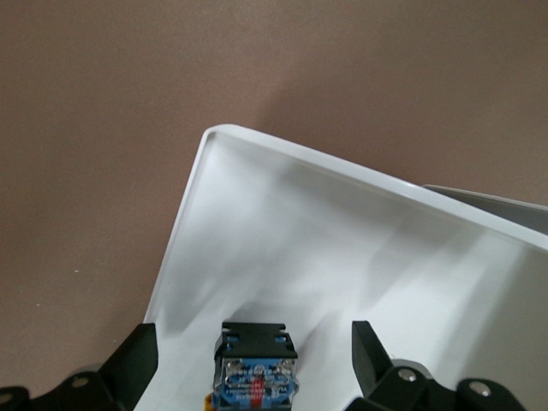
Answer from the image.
Let me know the depth of the button. No need to be exact. 14 cm.
